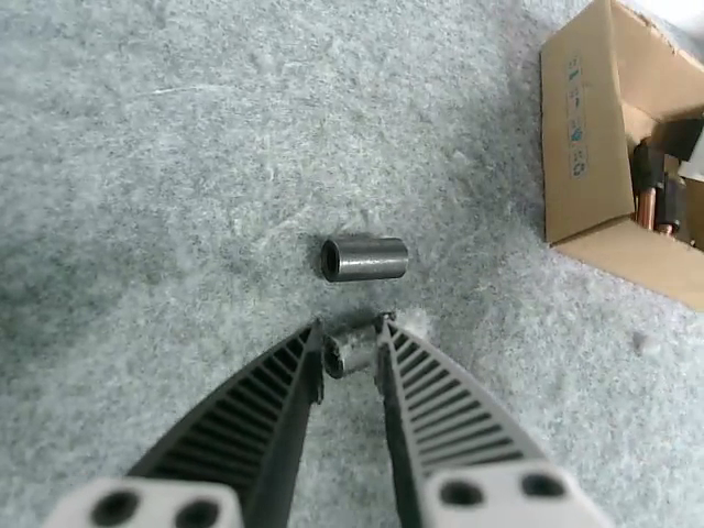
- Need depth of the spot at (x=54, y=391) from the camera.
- 15.3 cm
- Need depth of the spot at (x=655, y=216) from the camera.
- 33.2 cm
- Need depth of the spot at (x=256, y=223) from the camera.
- 20.1 cm
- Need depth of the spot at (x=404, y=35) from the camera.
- 27.9 cm
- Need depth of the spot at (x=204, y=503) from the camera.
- 7.3 cm
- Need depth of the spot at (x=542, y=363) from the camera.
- 25.5 cm
